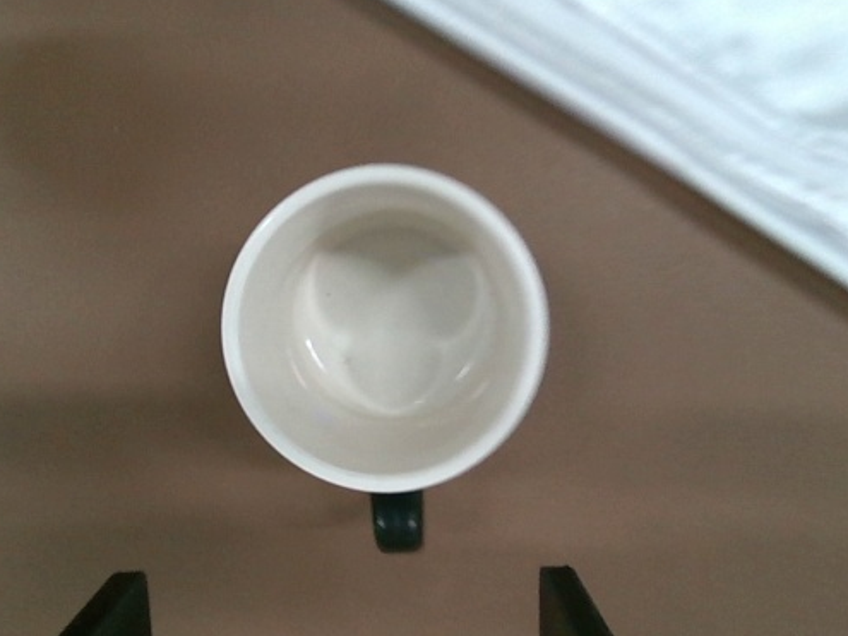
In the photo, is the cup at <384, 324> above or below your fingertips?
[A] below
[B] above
[B] above
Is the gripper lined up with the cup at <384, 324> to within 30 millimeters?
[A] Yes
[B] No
[B] No
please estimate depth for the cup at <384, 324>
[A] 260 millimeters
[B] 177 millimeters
[A] 260 millimeters
